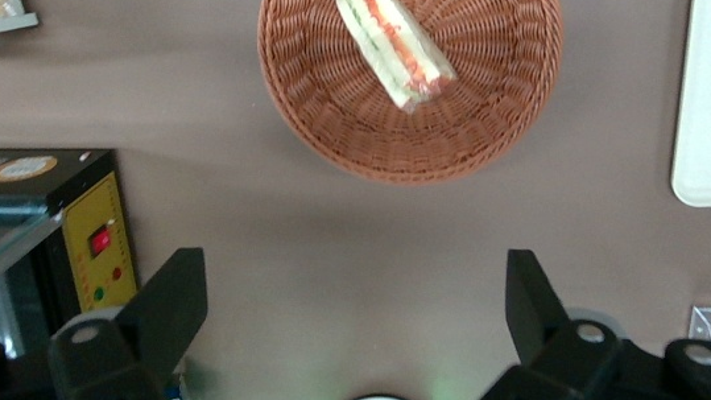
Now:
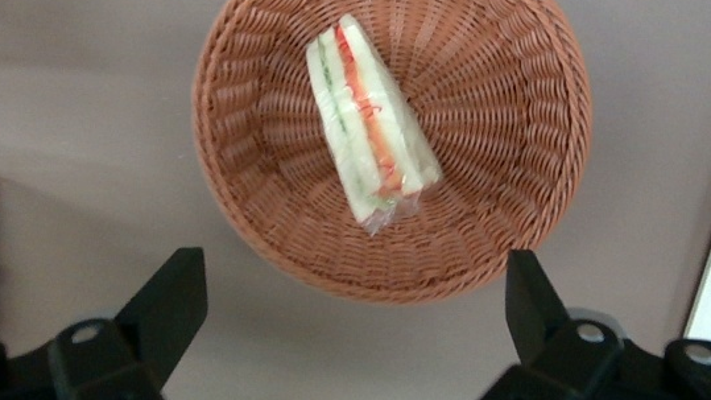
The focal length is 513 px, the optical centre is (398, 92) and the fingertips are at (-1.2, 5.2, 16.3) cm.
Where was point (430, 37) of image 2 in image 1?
out of view
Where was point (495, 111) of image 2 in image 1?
[488, 20]
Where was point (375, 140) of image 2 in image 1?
[400, 49]
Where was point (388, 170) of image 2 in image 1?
[413, 67]
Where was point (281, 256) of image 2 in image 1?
[346, 160]
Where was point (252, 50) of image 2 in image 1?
[294, 8]
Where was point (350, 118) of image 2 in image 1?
[378, 38]
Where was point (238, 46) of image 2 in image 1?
[284, 7]
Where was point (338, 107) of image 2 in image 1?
[368, 34]
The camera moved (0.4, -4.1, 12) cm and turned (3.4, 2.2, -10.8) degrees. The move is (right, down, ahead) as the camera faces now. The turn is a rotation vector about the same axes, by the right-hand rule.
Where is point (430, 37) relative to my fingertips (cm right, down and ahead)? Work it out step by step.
In image 1: out of view, so can't triangulate
Depth by eye: about 39.3 cm
Right of the camera = (x - centre x) * depth / focal length = (430 - 398) * 39.3 / 513 = 2.5 cm
Down from the camera = (y - centre y) * depth / focal length = (37 - 92) * 39.3 / 513 = -4.2 cm
From the fingertips = (right, down, depth) - fingertips = (2.5, -4.2, 39.3) - (-1.2, 5.2, 16.3) = (3.7, -9.4, 23.0) cm
Between the fingers? no
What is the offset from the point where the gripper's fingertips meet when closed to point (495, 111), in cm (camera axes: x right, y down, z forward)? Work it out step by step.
In image 1: (488, 20)
Lens distortion: small
With the camera's turn undone = (488, 20) rotated by (-3.4, -2.2, 10.8) degrees = (476, 67)
Disparity in y = 67 - 111 = -44 px
Pixels from centre = 67 - 92 = -25 px
Depth = (focal length * move down - pixels from centre * move ahead) / disparity = (513 * (-4.1) - (-25) * 12) / (-44) = (-2103.3 - (-300)) / (-44) = -1803.3 / (-44) = 41.0 cm
Right of the camera = (x - centre x) * depth / focal length = (495 - 398) * 41.0 / 513 = 7.8 cm
Down from the camera = (y - centre y) * depth / focal length = (111 - 92) * 41.0 / 513 = 1.5 cm
From the fingertips = (right, down, depth) - fingertips = (7.8, 1.5, 41.0) - (-1.2, 5.2, 16.3) = (9.0, -3.7, 24.7) cm
Between the fingers? no
